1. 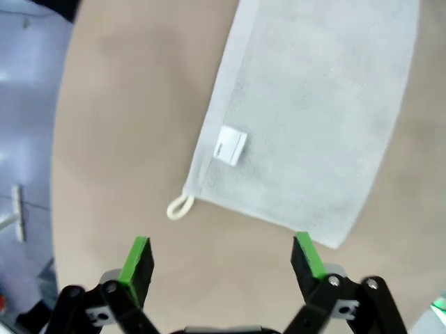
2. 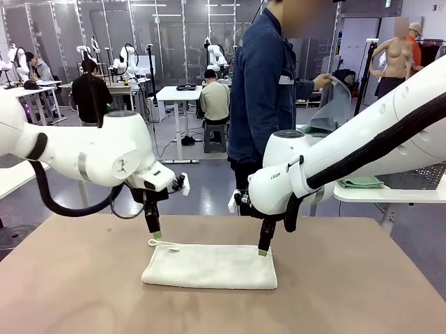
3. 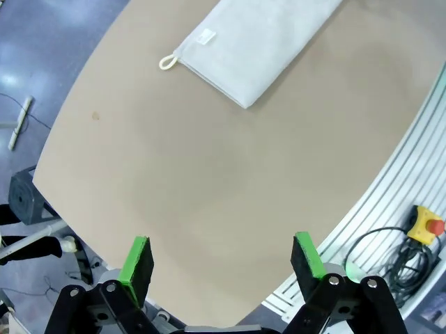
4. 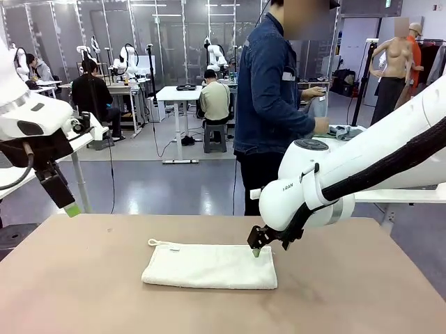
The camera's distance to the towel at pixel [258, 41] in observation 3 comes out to 39.7 cm.
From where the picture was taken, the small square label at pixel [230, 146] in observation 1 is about 23.5 cm away.
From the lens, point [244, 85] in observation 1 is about 21.8 cm away.
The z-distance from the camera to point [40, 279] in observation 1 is 102.0 cm.
